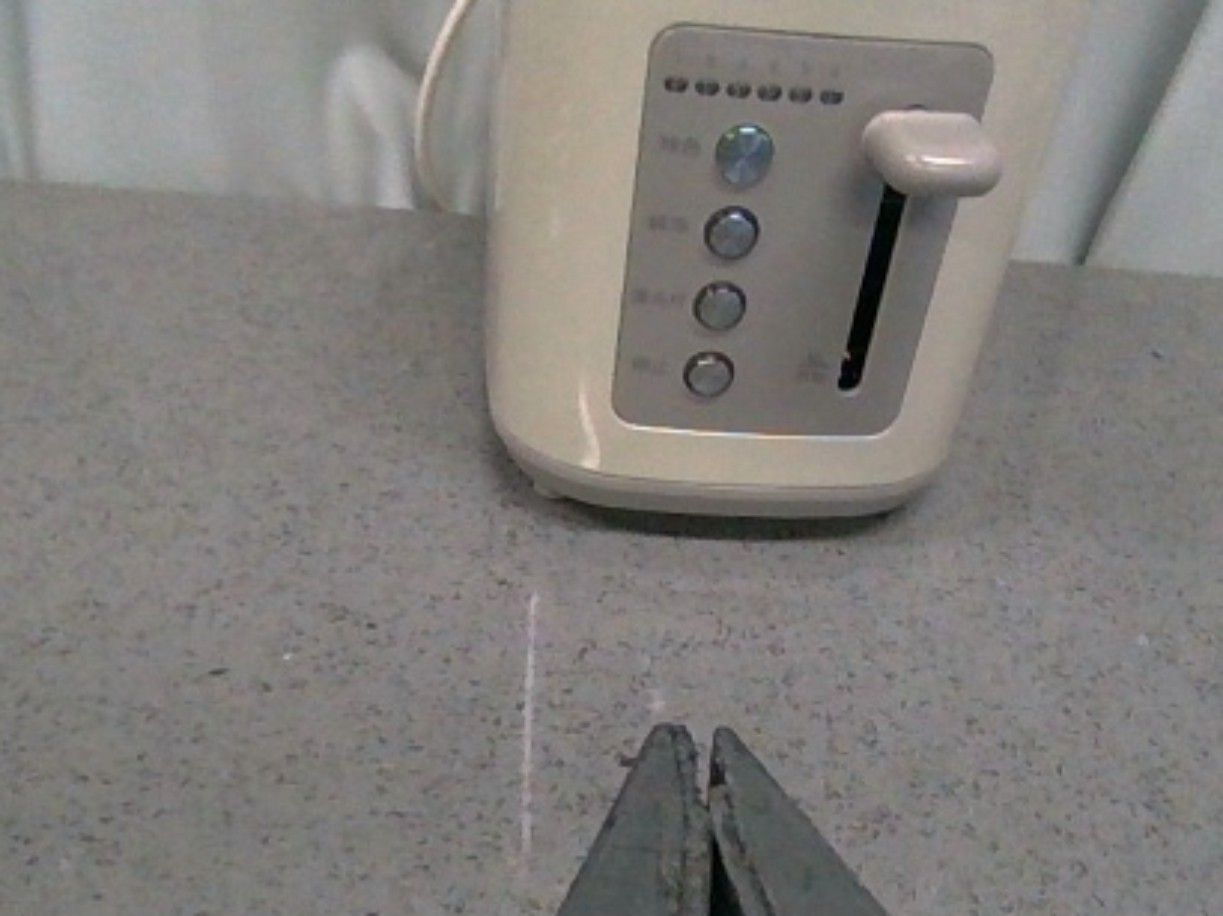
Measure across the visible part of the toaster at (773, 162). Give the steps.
Actual size ≈ 14.6 cm
Edge pixels: (496, 151), (1029, 174)
Apparent size = sqrt((1029 - 496)^2 + (174 - 151)^2) = 533 px
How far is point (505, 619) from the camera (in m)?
0.350
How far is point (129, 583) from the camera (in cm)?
35.3
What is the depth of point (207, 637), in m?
0.335
